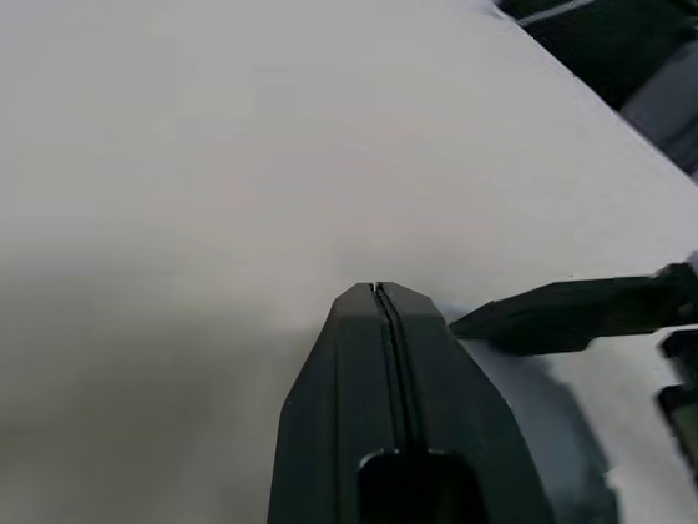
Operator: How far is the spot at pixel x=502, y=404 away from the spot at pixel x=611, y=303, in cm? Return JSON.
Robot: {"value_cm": 11.6}
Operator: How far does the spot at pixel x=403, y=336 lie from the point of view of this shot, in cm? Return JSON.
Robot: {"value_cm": 7.2}
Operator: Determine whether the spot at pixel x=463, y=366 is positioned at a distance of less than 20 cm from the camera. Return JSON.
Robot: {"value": true}
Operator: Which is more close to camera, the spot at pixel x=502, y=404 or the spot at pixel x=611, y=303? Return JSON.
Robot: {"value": "spot at pixel x=502, y=404"}
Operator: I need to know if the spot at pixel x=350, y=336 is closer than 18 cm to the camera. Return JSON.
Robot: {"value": true}
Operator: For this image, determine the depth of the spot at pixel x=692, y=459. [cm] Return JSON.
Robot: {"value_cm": 14.5}
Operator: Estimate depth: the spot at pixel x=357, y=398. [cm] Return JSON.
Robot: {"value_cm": 6.2}
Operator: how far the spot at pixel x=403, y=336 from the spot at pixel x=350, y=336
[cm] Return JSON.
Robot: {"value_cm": 0.8}
